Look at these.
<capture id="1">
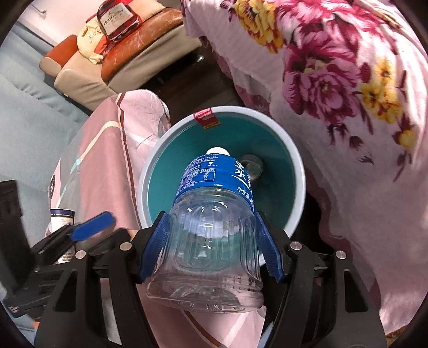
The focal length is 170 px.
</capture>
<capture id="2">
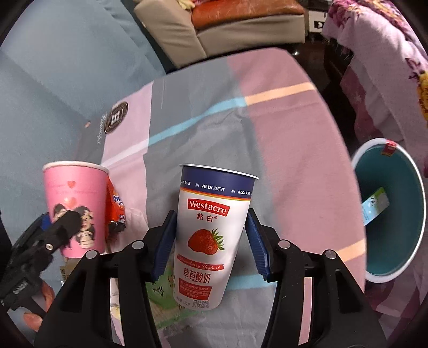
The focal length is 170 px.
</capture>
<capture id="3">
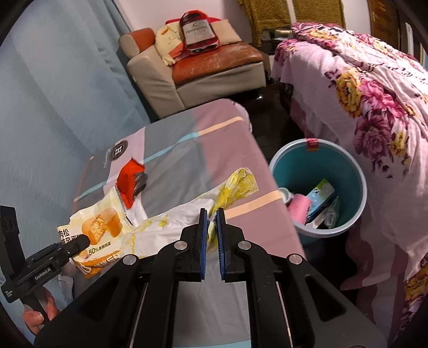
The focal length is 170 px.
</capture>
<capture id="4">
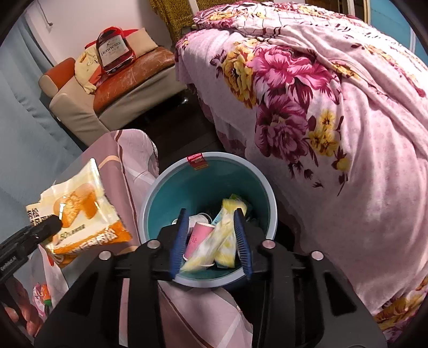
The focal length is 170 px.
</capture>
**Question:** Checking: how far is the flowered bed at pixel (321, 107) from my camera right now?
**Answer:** 15.2 centimeters

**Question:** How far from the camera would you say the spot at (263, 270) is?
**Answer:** 6.2 centimeters

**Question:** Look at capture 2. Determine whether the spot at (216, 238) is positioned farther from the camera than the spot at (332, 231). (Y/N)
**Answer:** N

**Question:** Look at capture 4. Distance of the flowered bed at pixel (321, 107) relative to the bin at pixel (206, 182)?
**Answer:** 27.0 centimeters

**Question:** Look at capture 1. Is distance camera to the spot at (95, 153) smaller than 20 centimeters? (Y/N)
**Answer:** N

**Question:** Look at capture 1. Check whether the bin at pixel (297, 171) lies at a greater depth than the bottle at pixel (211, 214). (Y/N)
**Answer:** Y

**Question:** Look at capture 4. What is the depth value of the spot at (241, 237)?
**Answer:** 8.8 centimeters

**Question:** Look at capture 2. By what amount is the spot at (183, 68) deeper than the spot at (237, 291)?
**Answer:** 78.7 centimeters

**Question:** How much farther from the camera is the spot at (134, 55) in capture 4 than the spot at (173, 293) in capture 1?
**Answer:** 86.7 centimeters

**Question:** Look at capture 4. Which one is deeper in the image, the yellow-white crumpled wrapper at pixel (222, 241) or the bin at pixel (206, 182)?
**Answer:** The bin

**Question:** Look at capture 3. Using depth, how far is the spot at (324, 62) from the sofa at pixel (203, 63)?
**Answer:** 84.6 centimeters

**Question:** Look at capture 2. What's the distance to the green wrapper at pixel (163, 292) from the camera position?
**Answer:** 11.5 centimeters

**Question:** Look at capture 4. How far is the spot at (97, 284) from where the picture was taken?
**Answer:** 4.3 centimeters

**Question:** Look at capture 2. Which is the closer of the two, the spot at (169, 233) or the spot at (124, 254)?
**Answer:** The spot at (124, 254)

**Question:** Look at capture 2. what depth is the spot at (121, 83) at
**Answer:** 55.9 centimeters

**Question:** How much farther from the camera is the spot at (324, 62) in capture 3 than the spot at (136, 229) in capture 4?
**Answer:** 9.2 centimeters

